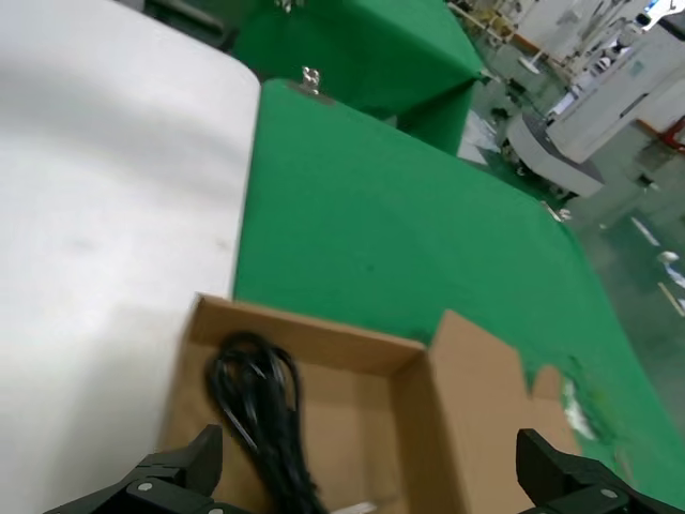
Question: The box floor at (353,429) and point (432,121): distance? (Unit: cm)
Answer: 109 cm

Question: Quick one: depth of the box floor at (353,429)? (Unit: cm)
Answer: 31 cm

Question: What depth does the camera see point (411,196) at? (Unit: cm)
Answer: 56 cm

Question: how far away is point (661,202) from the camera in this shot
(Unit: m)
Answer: 4.32 m

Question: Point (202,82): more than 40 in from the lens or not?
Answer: No

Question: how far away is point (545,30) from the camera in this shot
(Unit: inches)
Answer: 210 in

